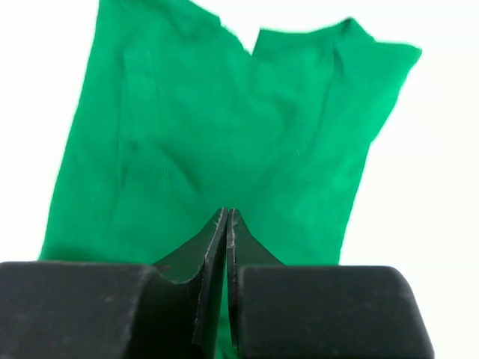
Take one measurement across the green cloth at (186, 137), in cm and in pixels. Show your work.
Real span ~ 23.5 cm
Edge pixels: (72, 125), (365, 158)
Apparent span = sqrt((365 - 72)**2 + (158 - 125)**2) = 295 px
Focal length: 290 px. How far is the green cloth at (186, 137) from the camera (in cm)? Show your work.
Distance from the camera = focal length * real span / apparent span = 290 * 23.5 / 295 = 23.1 cm
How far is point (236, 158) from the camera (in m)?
0.23
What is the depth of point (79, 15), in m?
0.23
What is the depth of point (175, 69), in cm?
23.1
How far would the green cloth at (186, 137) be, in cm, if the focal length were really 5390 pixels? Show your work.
Distance from the camera = focal length * real span / apparent span = 5390 * 23.5 / 295 = 429.4 cm
